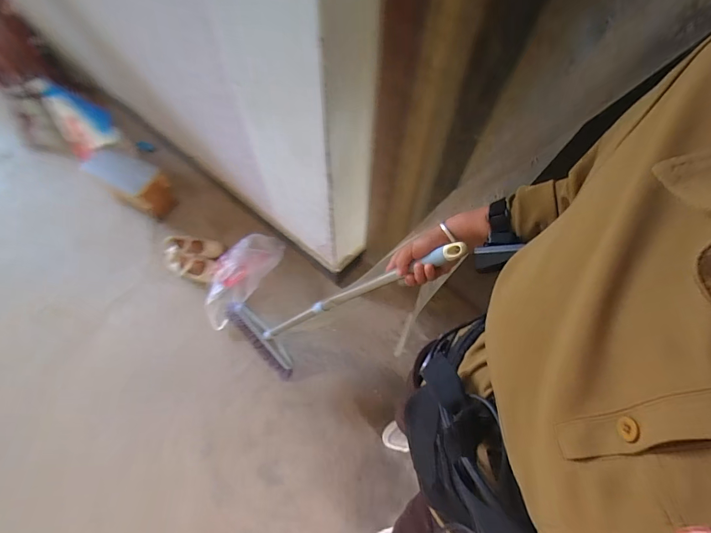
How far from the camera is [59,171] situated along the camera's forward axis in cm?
162.0

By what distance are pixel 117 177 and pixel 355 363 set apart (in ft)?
3.790

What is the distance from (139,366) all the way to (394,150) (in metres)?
1.220

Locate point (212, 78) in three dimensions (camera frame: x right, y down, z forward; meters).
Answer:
(-0.372, -0.489, 0.929)

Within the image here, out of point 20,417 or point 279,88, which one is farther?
point 20,417

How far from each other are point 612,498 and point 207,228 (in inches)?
64.39

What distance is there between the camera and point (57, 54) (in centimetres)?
160.8

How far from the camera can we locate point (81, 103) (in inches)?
52.81

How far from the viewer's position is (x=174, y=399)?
131.0 cm

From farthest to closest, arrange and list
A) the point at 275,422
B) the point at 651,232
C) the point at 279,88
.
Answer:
1. the point at 275,422
2. the point at 279,88
3. the point at 651,232

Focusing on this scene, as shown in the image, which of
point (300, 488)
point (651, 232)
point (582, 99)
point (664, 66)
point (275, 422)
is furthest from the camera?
point (275, 422)

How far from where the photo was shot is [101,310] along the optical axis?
1372mm

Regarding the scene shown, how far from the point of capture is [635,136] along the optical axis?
0.226 m

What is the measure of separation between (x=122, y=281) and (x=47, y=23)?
3.572ft

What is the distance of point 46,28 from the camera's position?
147.8 centimetres

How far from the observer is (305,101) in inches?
30.77

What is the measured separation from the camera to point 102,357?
1.358m

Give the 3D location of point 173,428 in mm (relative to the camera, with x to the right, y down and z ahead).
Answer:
(-642, 573, 1262)

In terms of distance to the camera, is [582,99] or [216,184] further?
[216,184]

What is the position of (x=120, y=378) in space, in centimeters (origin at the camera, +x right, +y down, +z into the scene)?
(-88.1, 42.2, 134.2)

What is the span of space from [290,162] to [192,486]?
1.068m

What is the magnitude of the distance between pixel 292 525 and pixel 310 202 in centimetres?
99.1

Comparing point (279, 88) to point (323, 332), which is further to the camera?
point (323, 332)
